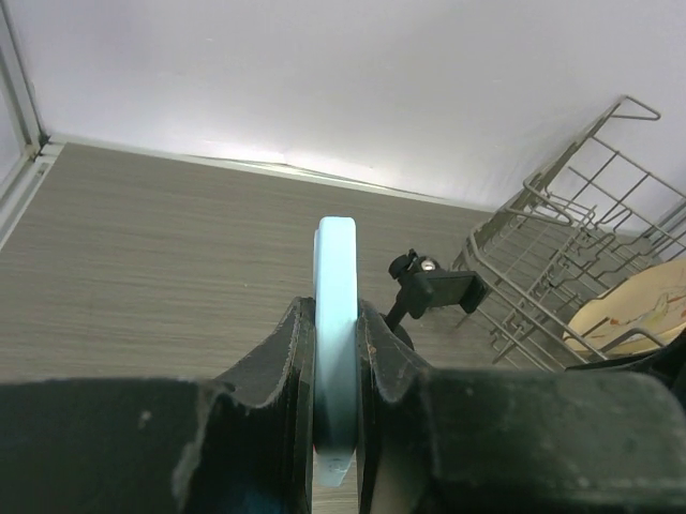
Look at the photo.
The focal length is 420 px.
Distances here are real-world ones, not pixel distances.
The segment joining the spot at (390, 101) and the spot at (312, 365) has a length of 62 cm.
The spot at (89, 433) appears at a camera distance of 3 cm.
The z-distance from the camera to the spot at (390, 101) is 65 cm.
